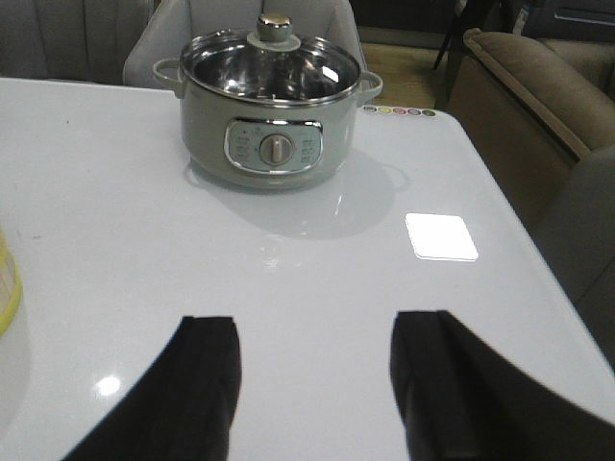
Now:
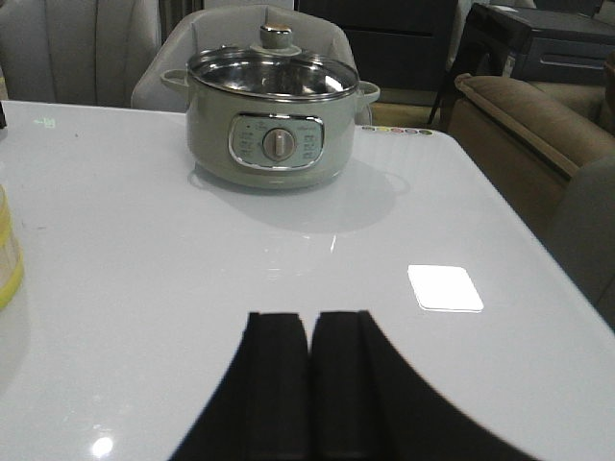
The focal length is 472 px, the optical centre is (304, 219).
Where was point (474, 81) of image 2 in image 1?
[483, 37]
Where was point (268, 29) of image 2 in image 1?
[266, 22]
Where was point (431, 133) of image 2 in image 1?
[435, 113]
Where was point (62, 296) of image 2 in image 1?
[61, 319]
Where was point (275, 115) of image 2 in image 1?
[272, 121]
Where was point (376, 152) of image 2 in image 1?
[377, 138]
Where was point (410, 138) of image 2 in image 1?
[413, 121]
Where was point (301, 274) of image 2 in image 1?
[297, 291]
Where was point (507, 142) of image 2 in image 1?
[514, 109]
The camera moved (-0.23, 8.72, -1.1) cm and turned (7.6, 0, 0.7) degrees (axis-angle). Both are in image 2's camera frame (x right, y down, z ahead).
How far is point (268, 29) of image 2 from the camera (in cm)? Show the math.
In image 1: (266, 22)
Lens distortion: small
Without the rotation = (266, 22) rotated by (-7.6, 0, -0.7) degrees = (266, 92)
Disparity in y = 92 - 29 = 63 px
Pixels from centre = 92 - 219 = -127 px
Depth = (focal length × move down - pixels from centre × move ahead) / disparity = (472 × 8.72 - (-127) × (-1.1)) / 63 = (4115.84 - 139.7) / 63 = 3976.14 / 63 = 63.1 cm
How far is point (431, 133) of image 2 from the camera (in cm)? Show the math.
In image 1: (435, 113)
Lens distortion: small
Without the rotation = (435, 113) rotated by (-7.6, 0, -0.7) degrees = (431, 176)
Disparity in y = 176 - 133 = 43 px
Pixels from centre = 176 - 219 = -43 px
Depth = (focal length × move down - pixels from centre × move ahead) / disparity = (472 × 8.72 - (-43) × (-1.1)) / 43 = (4115.84 - 47.3) / 43 = 4068.54 / 43 = 94.6 cm
